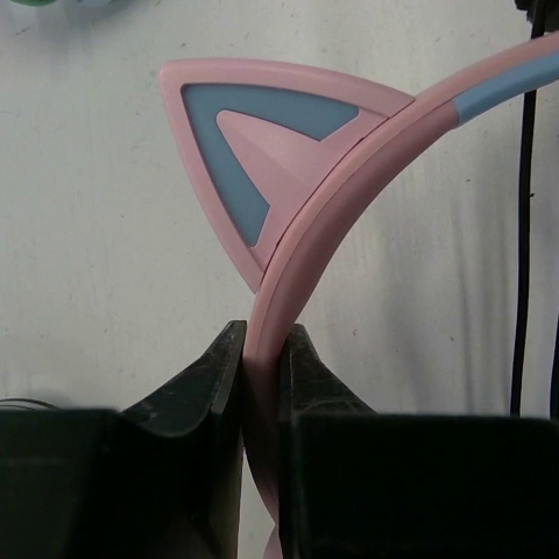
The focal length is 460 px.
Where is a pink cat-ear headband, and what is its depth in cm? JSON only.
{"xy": [289, 146], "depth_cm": 10.2}
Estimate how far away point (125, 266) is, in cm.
26.0
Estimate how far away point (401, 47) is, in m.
0.19
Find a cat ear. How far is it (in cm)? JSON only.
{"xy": [263, 128], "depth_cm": 10.2}
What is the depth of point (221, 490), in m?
0.08
